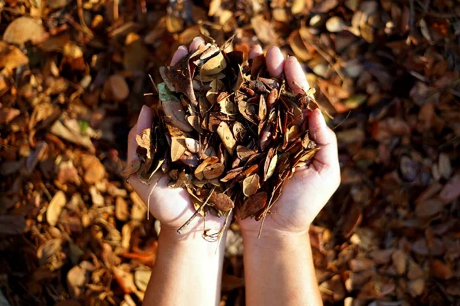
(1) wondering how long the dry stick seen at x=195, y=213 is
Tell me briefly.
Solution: Roughly 0.050 m.
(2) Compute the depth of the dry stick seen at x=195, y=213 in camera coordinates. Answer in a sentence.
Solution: The camera is 0.562 m from the dry stick seen at x=195, y=213.
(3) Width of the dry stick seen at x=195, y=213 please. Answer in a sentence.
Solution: I'd estimate 0.003 m.
